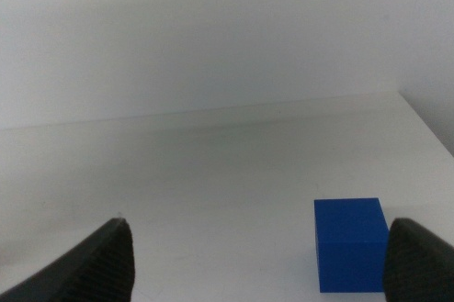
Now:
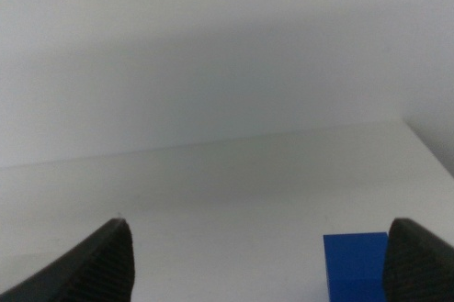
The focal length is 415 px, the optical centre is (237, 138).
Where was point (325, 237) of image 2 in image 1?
[316, 202]
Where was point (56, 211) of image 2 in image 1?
[43, 174]
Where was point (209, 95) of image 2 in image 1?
[202, 61]
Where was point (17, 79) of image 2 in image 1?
[4, 39]
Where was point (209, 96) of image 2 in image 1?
[202, 62]
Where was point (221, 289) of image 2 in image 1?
[209, 252]
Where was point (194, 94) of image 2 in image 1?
[186, 59]
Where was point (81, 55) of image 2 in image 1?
[69, 15]
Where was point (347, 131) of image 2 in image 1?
[342, 101]
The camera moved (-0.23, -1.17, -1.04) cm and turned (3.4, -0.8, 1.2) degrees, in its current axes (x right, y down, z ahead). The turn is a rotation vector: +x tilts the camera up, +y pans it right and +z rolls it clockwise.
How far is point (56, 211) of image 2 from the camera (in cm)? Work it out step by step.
Match in image 1: (43, 174)
Lens distortion: small
Without the rotation = (43, 174) rotated by (-3.4, 0.8, -1.2) degrees = (50, 203)
Parallax in y = 203 - 211 = -8 px, too small to triangulate
Estimated depth ≈ 52.9 cm
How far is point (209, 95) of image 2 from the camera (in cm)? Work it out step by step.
Match in image 1: (202, 61)
Lens distortion: small
Without the rotation = (202, 61) rotated by (-3.4, 0.8, -1.2) degrees = (207, 87)
Parallax in y = 87 - 95 = -8 px, too small to triangulate
Estimated depth ≈ 65.1 cm
